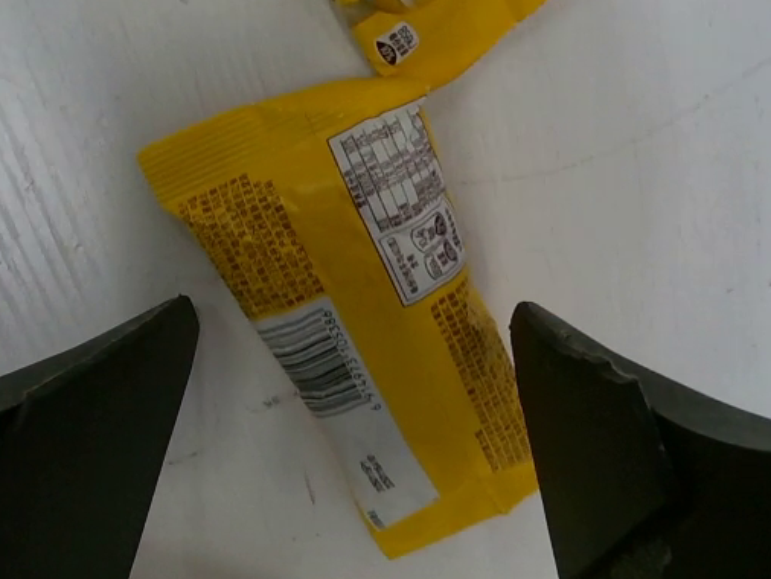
Query: In this image, is the plain yellow packet near <346, 331> less than 0.03 metres from the tips of the fingers? True or false?
Result: true
